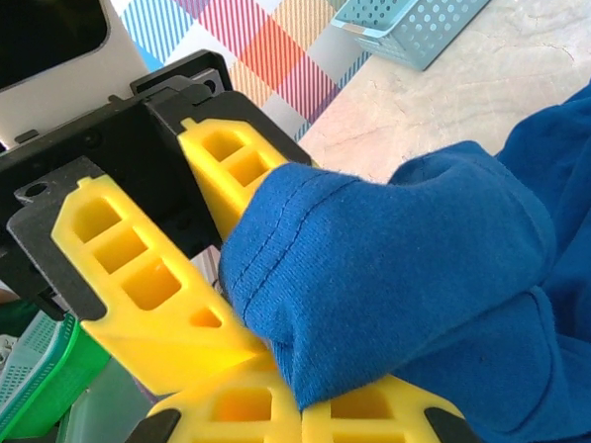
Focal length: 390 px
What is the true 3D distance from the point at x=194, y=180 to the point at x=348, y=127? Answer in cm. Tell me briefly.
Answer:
distance from the point at x=194, y=180 to the point at x=348, y=127 is roughly 50.9 cm
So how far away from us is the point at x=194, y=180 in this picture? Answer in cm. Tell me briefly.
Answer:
From the viewpoint of this photo, the point at x=194, y=180 is 12.6 cm away.
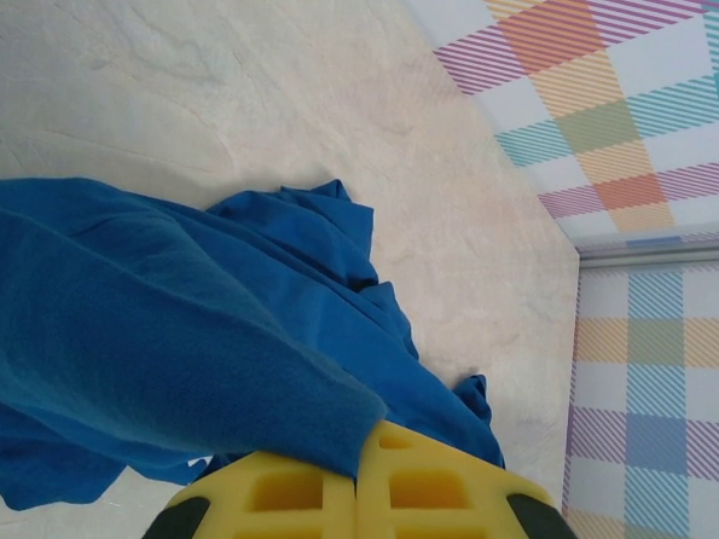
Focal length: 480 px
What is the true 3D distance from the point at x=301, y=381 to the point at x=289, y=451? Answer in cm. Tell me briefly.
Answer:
distance from the point at x=301, y=381 to the point at x=289, y=451 is roughly 1.3 cm
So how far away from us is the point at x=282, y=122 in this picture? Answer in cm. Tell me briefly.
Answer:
From the viewpoint of this photo, the point at x=282, y=122 is 37.5 cm away.
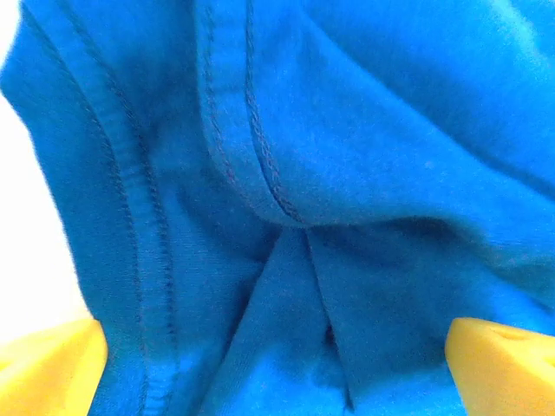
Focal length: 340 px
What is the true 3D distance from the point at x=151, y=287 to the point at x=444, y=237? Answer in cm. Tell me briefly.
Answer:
distance from the point at x=151, y=287 to the point at x=444, y=237 is roughly 7.9 cm
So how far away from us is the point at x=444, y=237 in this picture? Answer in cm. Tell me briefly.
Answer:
From the viewpoint of this photo, the point at x=444, y=237 is 9.1 cm away.
